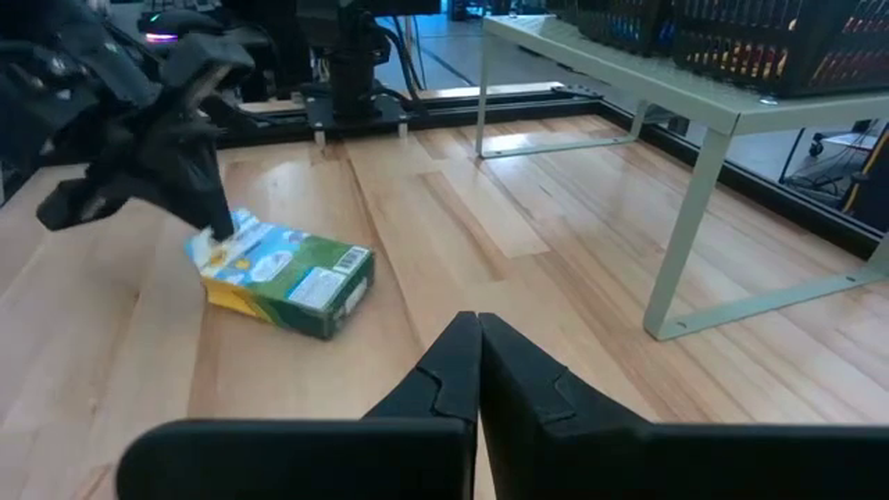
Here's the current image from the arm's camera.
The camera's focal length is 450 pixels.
1. How much does the box at <292, 277> measure along its longest side?
13.6 cm
2. Let me know the depth of the box at <292, 277>.
30.1 cm
